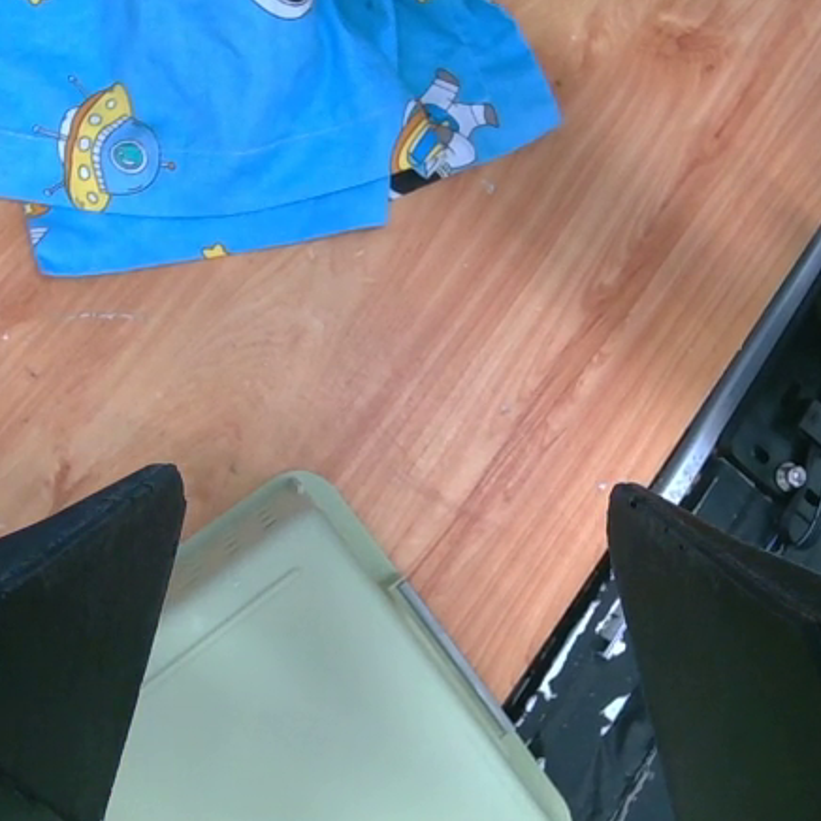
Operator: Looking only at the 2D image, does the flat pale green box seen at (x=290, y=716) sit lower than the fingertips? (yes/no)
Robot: Yes.
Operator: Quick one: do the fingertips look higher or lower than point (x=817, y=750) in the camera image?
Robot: The fingertips are higher in the camera image.
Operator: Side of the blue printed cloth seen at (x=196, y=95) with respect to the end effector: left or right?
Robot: Should be left.
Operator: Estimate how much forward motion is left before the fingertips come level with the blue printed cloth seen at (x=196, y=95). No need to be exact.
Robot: 0.19 metres from the fingertips.
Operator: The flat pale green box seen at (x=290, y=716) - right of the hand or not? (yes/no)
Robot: No
